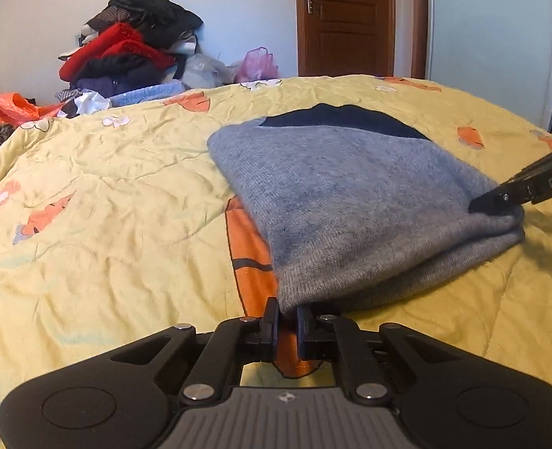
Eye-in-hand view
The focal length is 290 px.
[INFO] estimated 3D distance, the spot at pixel (176,30) to the spot at pixel (368,184): 77.8 in
[INFO] est. distance the spot at pixel (47,142) to the spot at pixel (209,386): 25.3 in
[INFO] viewer distance to the spot at pixel (487,79): 34.8 in
[INFO] lens-to-spot at pixel (47,142) distance: 18.0 in
[INFO] lens-to-spot at pixel (176,30) distance: 60.9 in
